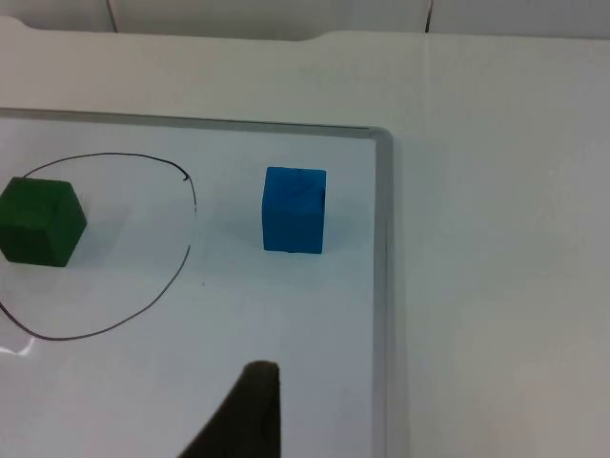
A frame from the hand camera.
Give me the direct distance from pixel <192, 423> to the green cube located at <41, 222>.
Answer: Around 7.4 in.
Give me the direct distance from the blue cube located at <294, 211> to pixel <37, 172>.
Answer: Around 10.3 in.
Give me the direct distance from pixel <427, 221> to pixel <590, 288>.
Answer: Around 5.4 in.
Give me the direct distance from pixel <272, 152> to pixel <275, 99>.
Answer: Around 3.6 in.
